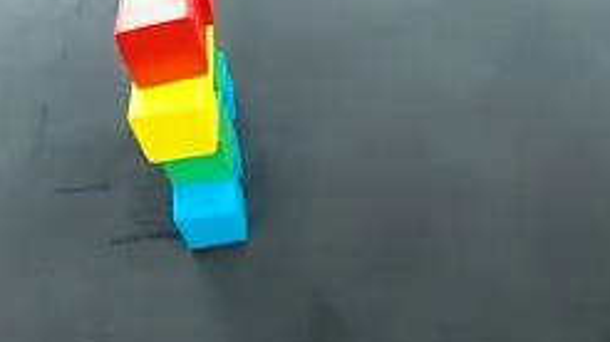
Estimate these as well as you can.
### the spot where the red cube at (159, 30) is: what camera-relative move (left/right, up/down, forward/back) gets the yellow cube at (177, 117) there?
Left: 0.2 inches, then up: 1.2 inches, then back: 0.6 inches.

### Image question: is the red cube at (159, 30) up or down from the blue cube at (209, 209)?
Up.

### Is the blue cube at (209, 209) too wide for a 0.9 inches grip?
Yes.

